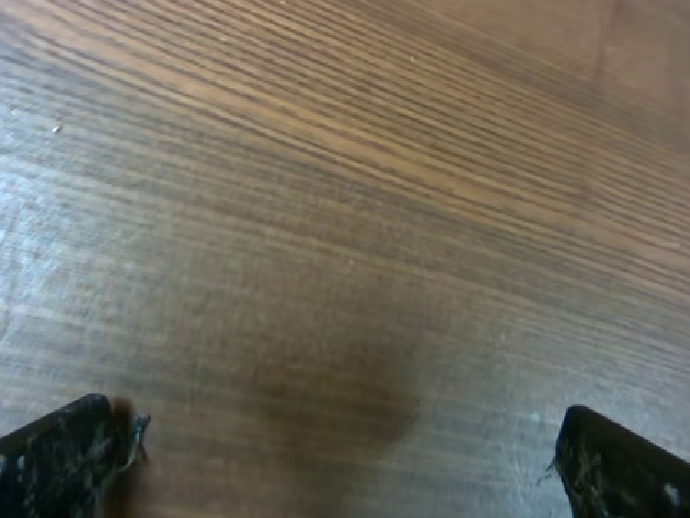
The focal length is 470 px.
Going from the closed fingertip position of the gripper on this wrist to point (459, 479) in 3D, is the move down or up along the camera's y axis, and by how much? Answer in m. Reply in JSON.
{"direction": "down", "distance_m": 0.023}

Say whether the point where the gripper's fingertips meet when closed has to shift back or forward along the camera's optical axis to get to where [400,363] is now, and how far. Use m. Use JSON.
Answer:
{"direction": "forward", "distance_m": 0.028}

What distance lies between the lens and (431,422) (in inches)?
4.80

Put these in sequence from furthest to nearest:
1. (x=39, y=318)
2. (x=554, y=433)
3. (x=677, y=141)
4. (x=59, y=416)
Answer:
(x=677, y=141) → (x=554, y=433) → (x=39, y=318) → (x=59, y=416)

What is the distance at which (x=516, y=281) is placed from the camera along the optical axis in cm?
13.7

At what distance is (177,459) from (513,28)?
0.532 ft

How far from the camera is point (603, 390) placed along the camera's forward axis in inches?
5.43

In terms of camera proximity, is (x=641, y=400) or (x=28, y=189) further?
(x=641, y=400)

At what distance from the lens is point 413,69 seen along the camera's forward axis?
0.461ft

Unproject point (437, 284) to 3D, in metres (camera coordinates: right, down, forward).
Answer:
(0.026, 0.007, 0.130)

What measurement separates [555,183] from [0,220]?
5.95 inches

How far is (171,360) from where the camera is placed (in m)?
0.108

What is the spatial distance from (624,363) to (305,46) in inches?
5.28

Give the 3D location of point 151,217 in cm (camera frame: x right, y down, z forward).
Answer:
(-4.7, -1.0, 11.2)

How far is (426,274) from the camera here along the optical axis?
129 mm

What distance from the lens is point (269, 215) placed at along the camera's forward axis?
120 mm

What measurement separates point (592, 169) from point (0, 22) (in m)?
0.172

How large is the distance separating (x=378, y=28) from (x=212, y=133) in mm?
61

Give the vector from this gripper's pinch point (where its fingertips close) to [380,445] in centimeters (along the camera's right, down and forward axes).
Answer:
(1.0, 1.3, 2.2)

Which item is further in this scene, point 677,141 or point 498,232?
point 677,141

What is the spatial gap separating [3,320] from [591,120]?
0.177 meters

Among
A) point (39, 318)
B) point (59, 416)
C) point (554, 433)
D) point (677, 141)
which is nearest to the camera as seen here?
point (59, 416)

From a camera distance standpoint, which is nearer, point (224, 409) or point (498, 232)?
point (224, 409)

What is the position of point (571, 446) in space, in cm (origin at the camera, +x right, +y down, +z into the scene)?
(4.5, 3.7, 9.2)

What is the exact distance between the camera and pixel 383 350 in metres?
0.122

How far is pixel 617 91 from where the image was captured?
6.39 inches

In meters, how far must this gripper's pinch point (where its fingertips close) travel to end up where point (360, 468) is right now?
0.027
